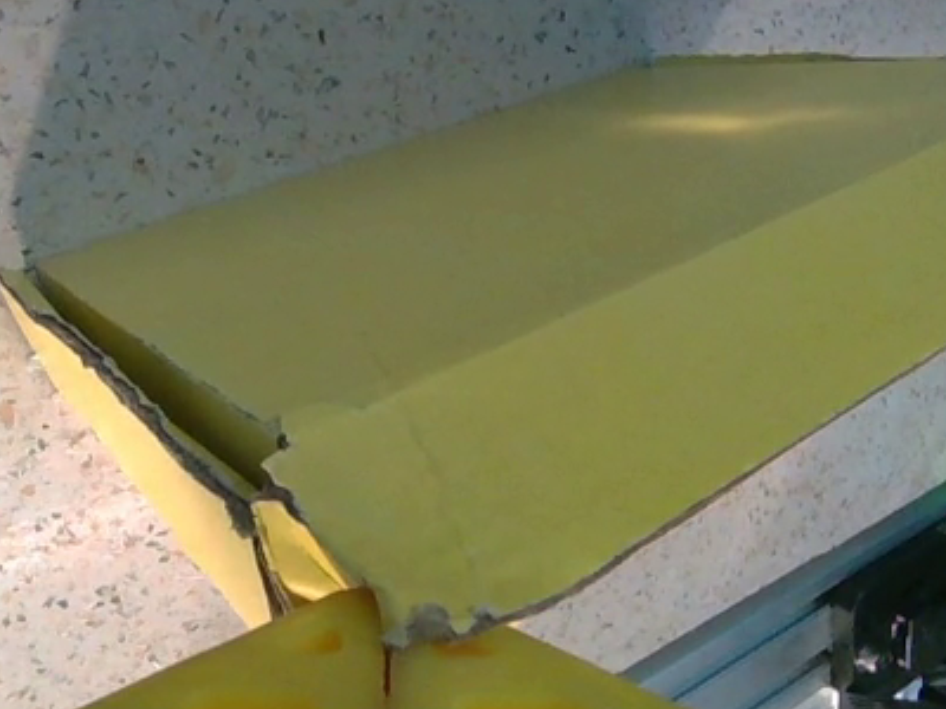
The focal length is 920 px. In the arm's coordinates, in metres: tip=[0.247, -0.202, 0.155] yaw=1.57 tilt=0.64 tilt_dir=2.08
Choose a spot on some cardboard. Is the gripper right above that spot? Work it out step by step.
Cardboard: at (436, 369)
Spot straight below the gripper: (263, 541)
Gap right in the image: about 0.017 m
Gap up in the image: about 0.023 m
Image right, in the arm's axes = (cos(yaw), sin(yaw)) = (cos(1.57), sin(1.57)) = (0.001, 1.000)
Image up, in the arm's axes = (-sin(yaw), cos(yaw)) = (-1.000, 0.001)
Move = gap right * image right + gap up * image up = 0.017 * (0.001, 1.000) + 0.023 * (-1.000, 0.001) = (-0.023, 0.017) m
New position = tip + move = (0.247, -0.202) + (-0.023, 0.017) = (0.224, -0.185) m
Distance to move = sqrt((-0.023)^2 + 0.017^2) = 0.029 m
Lined up (within 0.02 m)? 0.029 >= 0.02, so no
